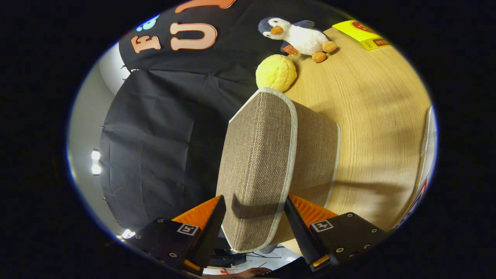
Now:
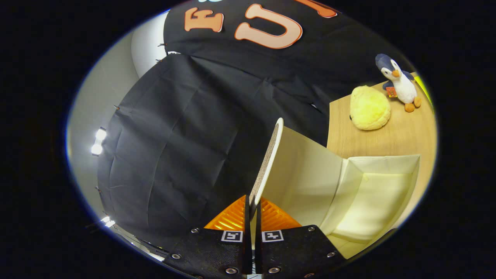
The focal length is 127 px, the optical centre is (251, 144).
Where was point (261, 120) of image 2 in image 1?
[214, 108]
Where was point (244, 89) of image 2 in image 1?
[193, 86]
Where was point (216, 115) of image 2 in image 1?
[175, 113]
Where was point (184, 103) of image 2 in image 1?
[150, 109]
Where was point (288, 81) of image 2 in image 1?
[228, 71]
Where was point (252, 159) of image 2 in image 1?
[210, 143]
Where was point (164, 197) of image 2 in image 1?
[152, 189]
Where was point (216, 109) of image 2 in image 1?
[174, 108]
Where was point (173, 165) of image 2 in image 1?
[152, 160]
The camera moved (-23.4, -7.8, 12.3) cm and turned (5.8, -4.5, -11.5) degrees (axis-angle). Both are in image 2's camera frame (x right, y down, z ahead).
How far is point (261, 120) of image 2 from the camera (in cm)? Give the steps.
In image 1: (214, 108)
Lens distortion: too large to triangulate
Estimated depth ≈ 82.7 cm
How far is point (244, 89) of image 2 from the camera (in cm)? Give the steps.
In image 1: (193, 86)
Lens distortion: too large to triangulate
Estimated depth ≈ 79.4 cm
